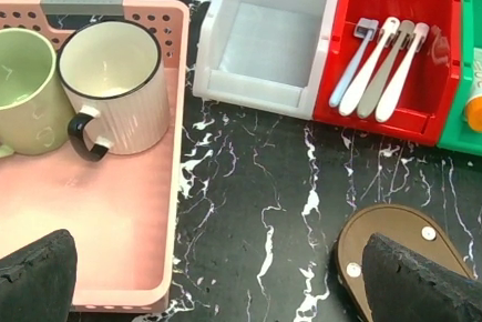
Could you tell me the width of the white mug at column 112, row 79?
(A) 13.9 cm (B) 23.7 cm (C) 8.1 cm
C
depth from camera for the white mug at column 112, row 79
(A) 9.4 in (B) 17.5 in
B
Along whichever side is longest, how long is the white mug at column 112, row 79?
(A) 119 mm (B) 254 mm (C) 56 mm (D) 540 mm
A
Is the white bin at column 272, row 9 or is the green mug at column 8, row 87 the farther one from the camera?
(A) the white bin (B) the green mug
A
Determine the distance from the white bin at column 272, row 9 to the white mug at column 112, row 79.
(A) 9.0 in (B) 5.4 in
A
